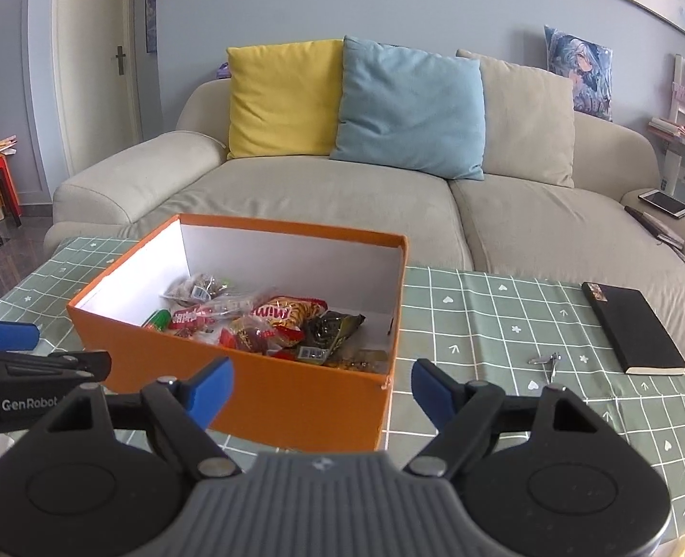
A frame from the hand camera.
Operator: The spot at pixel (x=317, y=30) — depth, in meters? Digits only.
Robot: 1.140
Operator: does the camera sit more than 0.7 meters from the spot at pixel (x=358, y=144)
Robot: Yes.
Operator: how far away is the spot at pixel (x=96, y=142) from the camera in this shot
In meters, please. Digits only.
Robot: 2.010
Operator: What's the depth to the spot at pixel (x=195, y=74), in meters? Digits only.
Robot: 1.269
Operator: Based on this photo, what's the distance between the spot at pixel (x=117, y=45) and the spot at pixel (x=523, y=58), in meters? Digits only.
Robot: 2.715
